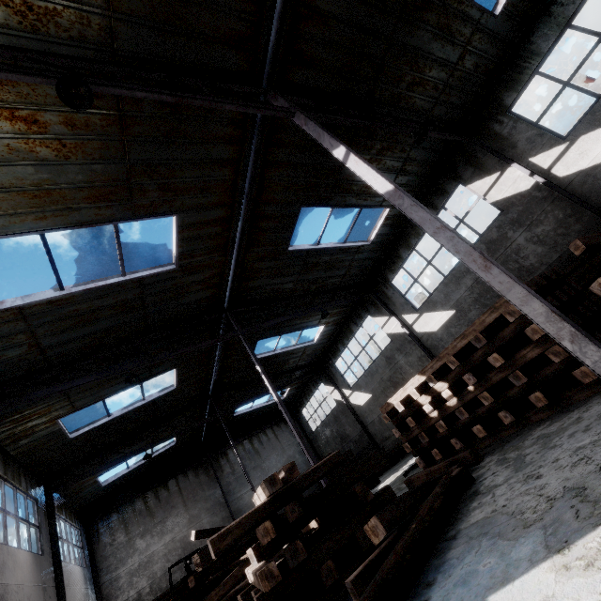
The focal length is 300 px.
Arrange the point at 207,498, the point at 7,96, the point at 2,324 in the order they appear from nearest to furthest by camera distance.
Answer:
the point at 7,96, the point at 2,324, the point at 207,498

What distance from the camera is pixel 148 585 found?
698 inches

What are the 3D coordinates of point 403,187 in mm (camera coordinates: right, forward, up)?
(4130, 12070, 4545)

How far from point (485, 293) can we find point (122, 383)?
582 inches

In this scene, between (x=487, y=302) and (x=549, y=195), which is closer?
(x=549, y=195)

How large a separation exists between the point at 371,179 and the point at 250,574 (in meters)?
7.02

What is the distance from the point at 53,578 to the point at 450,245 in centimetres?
1777

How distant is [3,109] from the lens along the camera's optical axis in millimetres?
4820

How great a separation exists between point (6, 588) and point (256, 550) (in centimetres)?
833

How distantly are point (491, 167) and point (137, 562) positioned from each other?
27562 mm

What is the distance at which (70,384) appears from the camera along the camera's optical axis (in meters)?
8.95

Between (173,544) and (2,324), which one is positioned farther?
(173,544)

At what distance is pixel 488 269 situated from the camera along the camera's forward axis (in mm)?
4066

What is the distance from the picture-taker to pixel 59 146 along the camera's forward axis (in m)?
5.58

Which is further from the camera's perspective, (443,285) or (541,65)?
(443,285)

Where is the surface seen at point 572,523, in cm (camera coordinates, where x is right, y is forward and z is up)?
(221, 244, -181)

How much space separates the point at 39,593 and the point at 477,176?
20.9 meters

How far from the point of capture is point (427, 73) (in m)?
8.83

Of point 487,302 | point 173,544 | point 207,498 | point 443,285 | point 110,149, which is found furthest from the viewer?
point 207,498

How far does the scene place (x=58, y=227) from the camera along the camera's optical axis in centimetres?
654

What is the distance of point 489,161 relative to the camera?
10.7m

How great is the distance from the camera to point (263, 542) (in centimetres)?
439

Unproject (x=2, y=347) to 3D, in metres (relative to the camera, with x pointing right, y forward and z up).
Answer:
(-7.64, 7.70, -1.21)
